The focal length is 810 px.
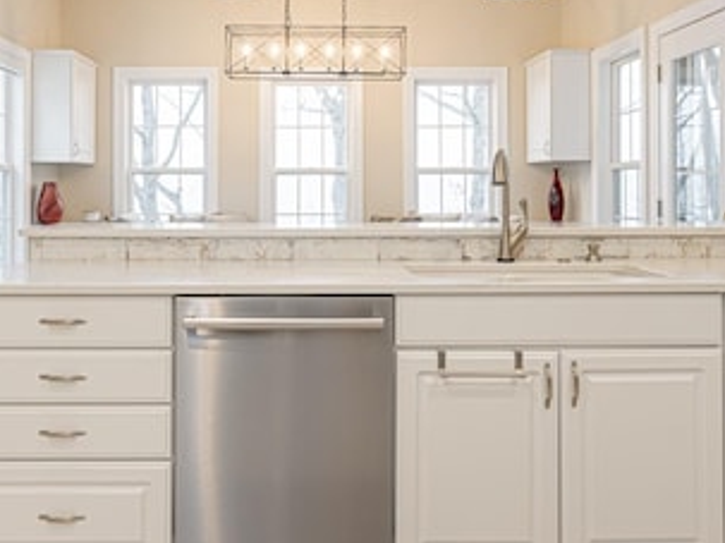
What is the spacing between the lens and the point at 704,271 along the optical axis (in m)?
2.45

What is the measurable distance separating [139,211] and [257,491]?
438 centimetres

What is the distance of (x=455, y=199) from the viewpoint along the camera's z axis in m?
6.22

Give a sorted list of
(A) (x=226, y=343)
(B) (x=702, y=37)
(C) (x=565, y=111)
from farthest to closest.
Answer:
(C) (x=565, y=111) > (B) (x=702, y=37) > (A) (x=226, y=343)

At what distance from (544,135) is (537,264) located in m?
3.17

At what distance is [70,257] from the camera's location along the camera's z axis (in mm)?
2719

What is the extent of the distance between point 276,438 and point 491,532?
24.8 inches

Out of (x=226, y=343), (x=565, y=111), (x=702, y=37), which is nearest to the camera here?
(x=226, y=343)

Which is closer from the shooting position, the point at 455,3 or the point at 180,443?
the point at 180,443

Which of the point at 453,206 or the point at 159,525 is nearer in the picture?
the point at 159,525

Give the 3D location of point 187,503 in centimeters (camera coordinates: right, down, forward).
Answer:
(-46, 61, 225)

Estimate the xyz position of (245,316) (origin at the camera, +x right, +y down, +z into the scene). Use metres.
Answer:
(-0.31, 0.11, 2.17)

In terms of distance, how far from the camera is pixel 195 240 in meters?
2.66

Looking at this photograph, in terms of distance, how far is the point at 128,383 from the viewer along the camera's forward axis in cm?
221

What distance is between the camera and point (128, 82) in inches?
240

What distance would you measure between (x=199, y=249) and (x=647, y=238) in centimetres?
149

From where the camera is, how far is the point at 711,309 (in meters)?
2.18

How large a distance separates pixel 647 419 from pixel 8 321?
1.72 metres

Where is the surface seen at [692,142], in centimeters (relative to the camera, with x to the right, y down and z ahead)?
(173, -68, 413)

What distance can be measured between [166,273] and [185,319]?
0.26 m

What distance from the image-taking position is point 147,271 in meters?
2.45

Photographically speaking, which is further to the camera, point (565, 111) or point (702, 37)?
point (565, 111)

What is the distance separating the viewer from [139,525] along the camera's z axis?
88.7 inches
